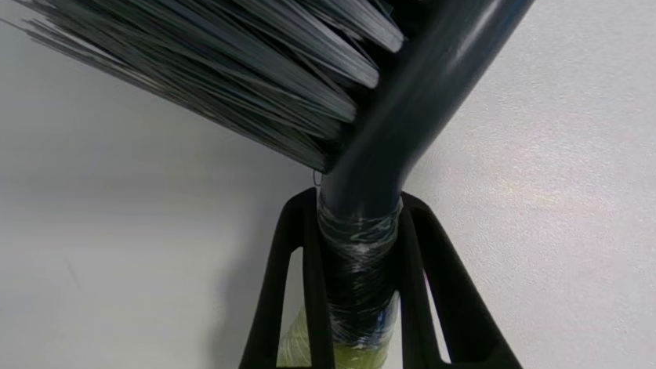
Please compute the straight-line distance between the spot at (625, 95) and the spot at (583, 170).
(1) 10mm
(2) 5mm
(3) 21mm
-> 3
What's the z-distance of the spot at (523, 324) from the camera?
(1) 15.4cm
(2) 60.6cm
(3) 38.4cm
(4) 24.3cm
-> 1
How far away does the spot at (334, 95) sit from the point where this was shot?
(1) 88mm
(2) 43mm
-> 1
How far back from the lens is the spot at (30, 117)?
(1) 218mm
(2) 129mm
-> 2
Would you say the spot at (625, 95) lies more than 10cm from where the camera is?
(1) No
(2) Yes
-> 2
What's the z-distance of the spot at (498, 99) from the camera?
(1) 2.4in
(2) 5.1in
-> 2
